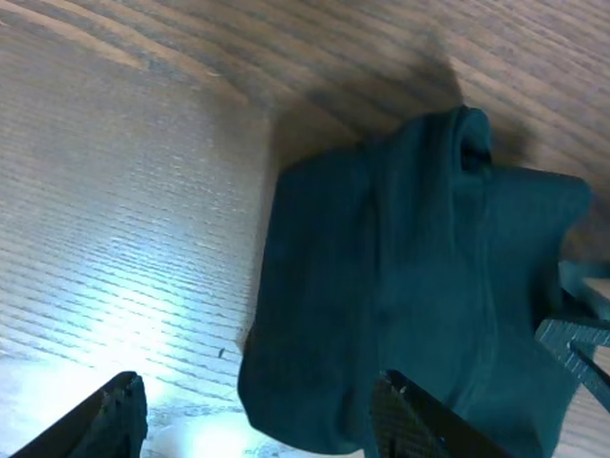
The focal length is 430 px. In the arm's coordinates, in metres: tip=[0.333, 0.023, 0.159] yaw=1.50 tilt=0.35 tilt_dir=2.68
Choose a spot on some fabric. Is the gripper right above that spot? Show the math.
Fabric: pixel (409, 278)
Going straight down, the gripper lands at: (219, 258)
Offset right in the picture ≈ 0.086 m
Offset up in the picture ≈ 0.002 m
Picture right, in the arm's axes = (cos(yaw), sin(yaw)) = (cos(1.50), sin(1.50)) = (0.071, 0.997)
Picture up, in the arm's axes = (-sin(yaw), cos(yaw)) = (-0.997, 0.071)
Move = offset right × picture right + offset up × picture up = 0.086 × (0.071, 0.997) + 0.002 × (-0.997, 0.071) = (0.004, 0.086) m
New position = tip + move = (0.333, 0.023) + (0.004, 0.086) = (0.337, 0.109) m
Length of the move = √(0.004² + 0.086²) = 0.086 m
Lined up (within 0.02 m)? 0.086 ≥ 0.02, so no
